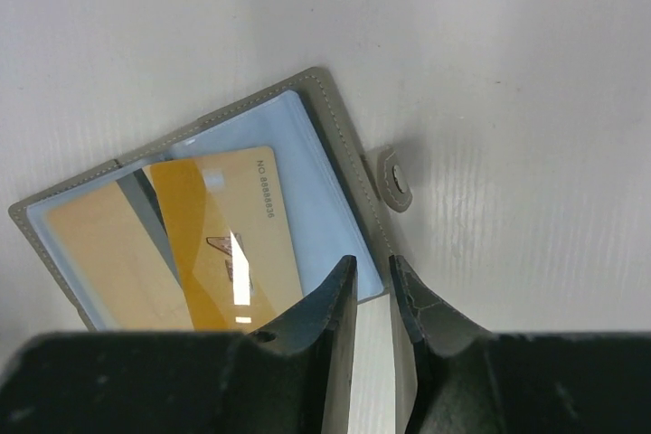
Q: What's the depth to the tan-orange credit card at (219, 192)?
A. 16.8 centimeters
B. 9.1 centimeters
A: A. 16.8 centimeters
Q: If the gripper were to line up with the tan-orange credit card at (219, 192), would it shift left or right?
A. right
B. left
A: B. left
